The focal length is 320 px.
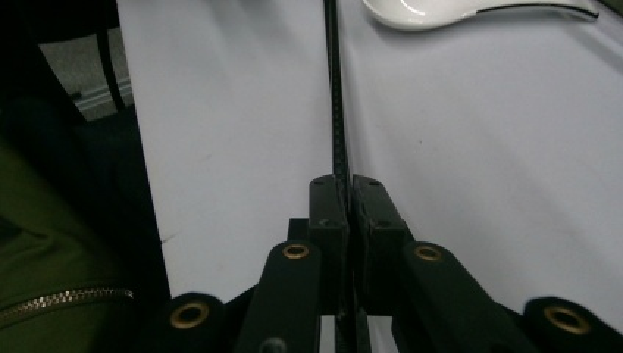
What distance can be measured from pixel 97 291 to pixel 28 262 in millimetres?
37

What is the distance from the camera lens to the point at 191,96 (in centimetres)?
18.8

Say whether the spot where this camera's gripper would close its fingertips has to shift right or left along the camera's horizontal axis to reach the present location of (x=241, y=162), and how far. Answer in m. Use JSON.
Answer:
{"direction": "left", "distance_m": 0.044}

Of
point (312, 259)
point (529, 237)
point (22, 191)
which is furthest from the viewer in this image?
point (22, 191)

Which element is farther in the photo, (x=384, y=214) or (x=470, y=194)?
(x=470, y=194)

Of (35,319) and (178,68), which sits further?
(178,68)

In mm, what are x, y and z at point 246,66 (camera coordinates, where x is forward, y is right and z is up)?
(195, -40, 67)

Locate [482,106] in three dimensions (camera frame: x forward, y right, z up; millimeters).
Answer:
(160, 86, 35)

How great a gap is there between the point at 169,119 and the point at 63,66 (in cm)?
127.1

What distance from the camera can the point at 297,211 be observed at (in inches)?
5.70

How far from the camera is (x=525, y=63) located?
0.170m

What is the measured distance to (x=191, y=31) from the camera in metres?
0.218

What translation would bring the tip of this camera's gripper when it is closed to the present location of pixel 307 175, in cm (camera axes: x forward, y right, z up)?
(4.0, -1.0, 0.7)

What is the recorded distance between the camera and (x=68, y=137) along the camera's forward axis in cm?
24.6

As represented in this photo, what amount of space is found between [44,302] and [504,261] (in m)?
0.206

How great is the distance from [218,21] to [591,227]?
0.776 ft

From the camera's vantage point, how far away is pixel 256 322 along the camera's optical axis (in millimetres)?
49

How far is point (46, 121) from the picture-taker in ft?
0.808

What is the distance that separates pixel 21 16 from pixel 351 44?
31.3cm

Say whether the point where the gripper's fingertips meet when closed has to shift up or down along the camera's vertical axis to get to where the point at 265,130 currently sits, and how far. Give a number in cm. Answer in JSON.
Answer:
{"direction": "up", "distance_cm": 3.1}

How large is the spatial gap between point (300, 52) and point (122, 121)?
17.7 centimetres

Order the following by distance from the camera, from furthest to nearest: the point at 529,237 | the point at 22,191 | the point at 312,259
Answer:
the point at 22,191
the point at 529,237
the point at 312,259

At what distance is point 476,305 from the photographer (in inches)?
2.07

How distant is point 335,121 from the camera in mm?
159

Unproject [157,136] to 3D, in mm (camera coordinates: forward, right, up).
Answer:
(176, -85, 22)

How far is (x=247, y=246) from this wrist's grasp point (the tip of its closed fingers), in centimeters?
5.1

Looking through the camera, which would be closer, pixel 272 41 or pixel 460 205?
pixel 460 205
